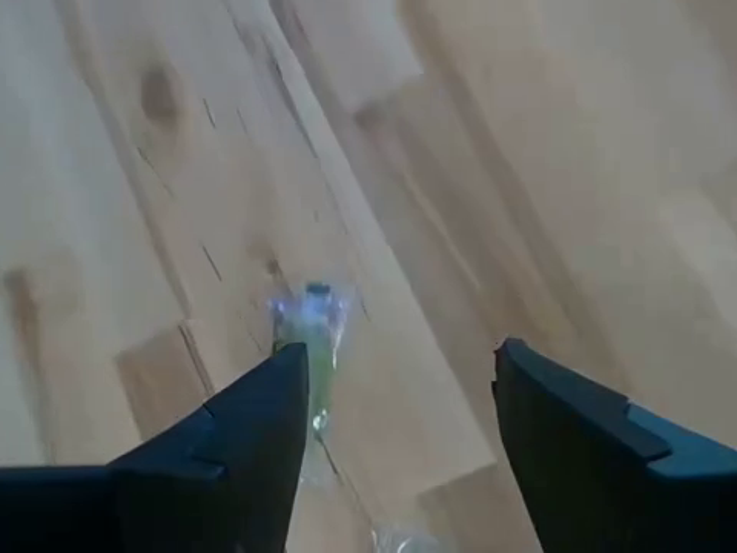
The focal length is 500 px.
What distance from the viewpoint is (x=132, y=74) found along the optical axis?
233 millimetres

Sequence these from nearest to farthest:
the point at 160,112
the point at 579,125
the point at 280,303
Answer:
the point at 579,125 < the point at 280,303 < the point at 160,112

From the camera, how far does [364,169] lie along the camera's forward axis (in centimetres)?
20.0

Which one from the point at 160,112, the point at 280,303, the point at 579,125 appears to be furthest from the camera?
the point at 160,112

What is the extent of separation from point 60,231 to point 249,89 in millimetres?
113

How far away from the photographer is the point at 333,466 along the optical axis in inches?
7.46

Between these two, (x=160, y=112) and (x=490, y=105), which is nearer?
(x=490, y=105)

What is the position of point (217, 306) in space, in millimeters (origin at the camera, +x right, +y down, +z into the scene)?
(-64, 13, 209)

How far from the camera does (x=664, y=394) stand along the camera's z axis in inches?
6.53

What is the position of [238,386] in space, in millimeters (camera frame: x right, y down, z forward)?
(-21, 18, 80)

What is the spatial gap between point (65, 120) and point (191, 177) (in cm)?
8.0

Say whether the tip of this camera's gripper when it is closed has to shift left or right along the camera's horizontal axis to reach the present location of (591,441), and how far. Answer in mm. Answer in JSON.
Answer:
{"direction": "right", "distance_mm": 22}

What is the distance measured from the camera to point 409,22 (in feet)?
0.664

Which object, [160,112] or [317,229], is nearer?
[317,229]

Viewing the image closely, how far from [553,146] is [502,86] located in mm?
31

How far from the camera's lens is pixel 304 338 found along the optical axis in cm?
19.8

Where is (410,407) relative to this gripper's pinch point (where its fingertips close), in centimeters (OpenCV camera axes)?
(0.7, 3.0, 7.6)

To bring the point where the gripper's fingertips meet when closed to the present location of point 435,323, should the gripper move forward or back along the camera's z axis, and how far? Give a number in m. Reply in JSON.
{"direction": "forward", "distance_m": 0.077}

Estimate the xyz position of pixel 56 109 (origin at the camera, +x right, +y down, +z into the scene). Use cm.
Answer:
(-15.5, -8.3, 24.2)

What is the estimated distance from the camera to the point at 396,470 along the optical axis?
0.603 feet

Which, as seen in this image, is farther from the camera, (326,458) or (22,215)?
(22,215)

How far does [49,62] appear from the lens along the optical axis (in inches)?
9.71

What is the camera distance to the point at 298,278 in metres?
0.202

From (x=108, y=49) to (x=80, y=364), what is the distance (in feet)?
0.496

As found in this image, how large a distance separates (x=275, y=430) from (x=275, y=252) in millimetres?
137

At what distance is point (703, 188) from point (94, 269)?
248mm

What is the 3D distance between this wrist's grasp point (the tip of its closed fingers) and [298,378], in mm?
30
